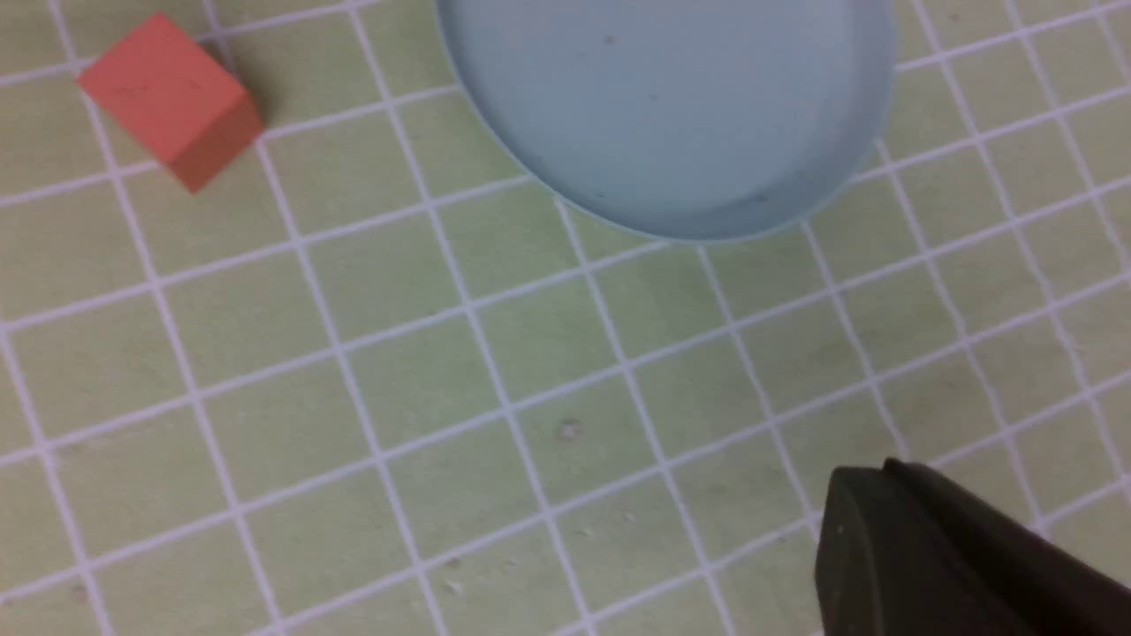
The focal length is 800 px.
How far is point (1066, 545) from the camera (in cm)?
32.2
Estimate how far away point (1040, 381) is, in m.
0.334
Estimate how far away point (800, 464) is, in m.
0.302
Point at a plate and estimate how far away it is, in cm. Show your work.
Location: (689, 111)
Edges: (483, 121), (884, 121)
Apparent size = 884 - 483 = 401 px
Real size ~ 15.8 cm
Distance = focal length * real size / apparent size = 800 * 15.8 / 401 = 31.5 cm
